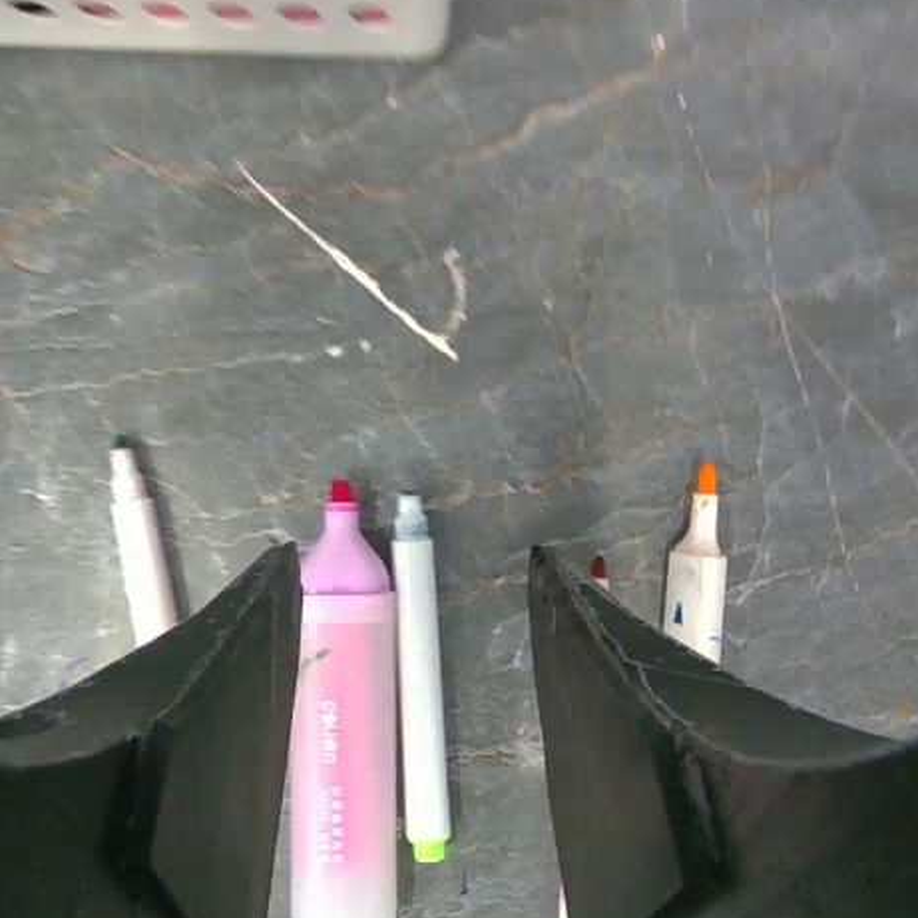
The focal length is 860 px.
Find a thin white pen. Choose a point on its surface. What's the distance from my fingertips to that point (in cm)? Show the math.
Where the fingertips would meet: at (414, 564), depth ≈ 15.0 cm
Thin white pen: at (421, 664), depth ≈ 19.0 cm
Ahead = object depth - fingertip depth = 19.0 - 15.0 = 4.0 cm
Right of the fingertips ≈ 0.1 cm
Down from the fingertips ≈ 2.7 cm
Distance = √(ahead² + right² + down²) = √(4.0² + 0.1² + 2.7²) = 4.8 cm
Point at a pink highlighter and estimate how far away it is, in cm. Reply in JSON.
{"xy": [347, 723], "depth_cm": 18.5}
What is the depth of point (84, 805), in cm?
5.2
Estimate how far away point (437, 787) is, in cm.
19.0
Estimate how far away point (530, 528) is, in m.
0.198
